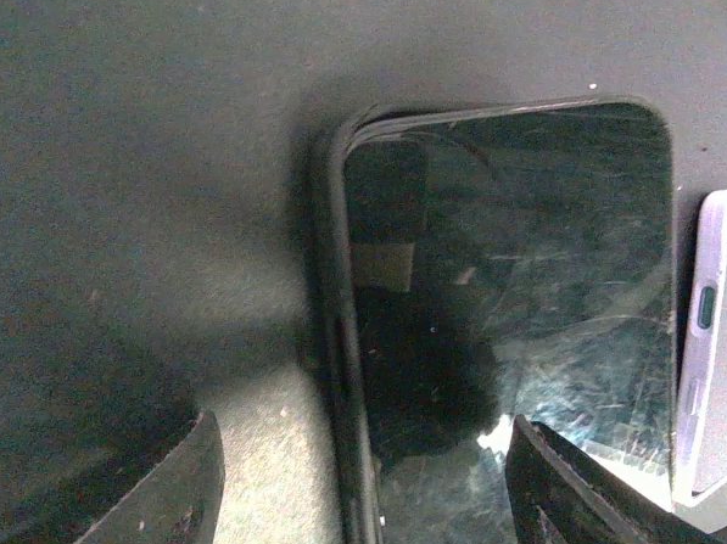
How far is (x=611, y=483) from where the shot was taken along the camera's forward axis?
65mm

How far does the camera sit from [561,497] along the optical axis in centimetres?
6.9

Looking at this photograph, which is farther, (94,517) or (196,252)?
(196,252)

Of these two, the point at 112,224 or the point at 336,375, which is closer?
the point at 112,224

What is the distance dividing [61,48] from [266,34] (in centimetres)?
3.6

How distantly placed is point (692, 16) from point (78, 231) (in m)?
0.230

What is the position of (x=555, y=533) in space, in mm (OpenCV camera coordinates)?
(32, 43, 77)

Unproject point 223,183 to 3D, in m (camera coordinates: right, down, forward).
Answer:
(-0.027, -0.017, 0.092)

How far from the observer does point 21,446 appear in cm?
7.8

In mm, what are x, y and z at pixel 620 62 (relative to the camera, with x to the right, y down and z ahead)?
(89, -72, 166)

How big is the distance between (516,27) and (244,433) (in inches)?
5.02

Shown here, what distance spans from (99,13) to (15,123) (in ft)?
0.073

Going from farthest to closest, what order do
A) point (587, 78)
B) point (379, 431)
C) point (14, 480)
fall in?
1. point (587, 78)
2. point (379, 431)
3. point (14, 480)

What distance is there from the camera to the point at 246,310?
0.098 meters

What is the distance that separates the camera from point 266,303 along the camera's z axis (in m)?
0.100

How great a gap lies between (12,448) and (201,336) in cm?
3.5

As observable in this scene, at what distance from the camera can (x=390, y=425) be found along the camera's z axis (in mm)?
103

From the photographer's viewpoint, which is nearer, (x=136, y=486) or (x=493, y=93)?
(x=136, y=486)

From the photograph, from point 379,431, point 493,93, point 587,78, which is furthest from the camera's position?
point 587,78

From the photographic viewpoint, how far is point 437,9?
0.385 ft

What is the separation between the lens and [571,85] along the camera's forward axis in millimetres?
151

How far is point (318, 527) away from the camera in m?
0.114

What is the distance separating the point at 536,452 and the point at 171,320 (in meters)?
0.069
